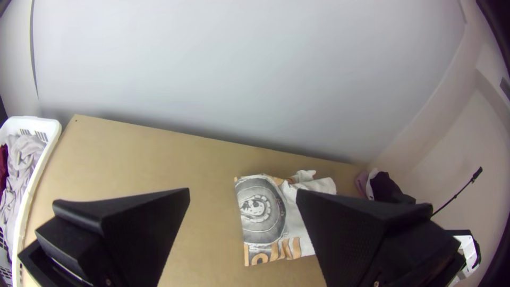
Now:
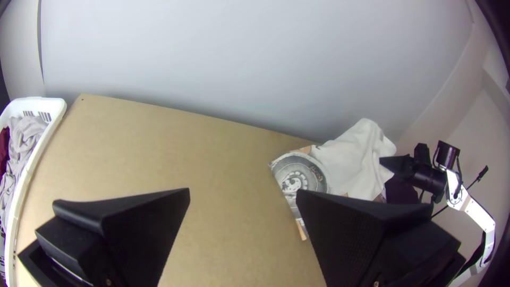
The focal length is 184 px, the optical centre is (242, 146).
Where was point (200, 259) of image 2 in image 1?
[187, 271]
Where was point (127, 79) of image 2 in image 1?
[118, 98]
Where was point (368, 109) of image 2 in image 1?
[355, 121]
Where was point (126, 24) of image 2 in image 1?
[115, 46]
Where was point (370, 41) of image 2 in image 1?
[356, 55]
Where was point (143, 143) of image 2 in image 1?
[134, 164]
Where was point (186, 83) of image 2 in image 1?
[174, 103]
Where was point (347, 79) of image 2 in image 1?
[332, 94]
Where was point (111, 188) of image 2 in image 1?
hidden
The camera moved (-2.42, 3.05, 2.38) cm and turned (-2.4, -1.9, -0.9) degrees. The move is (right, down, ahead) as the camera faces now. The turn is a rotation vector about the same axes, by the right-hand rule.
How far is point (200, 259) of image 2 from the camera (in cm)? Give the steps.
In image 1: (187, 271)
Lens distortion: too large to triangulate
Depth by eye: about 25.8 cm
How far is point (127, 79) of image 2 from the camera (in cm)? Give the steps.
In image 1: (118, 98)
Lens distortion: too large to triangulate
Depth by eye: about 48.2 cm
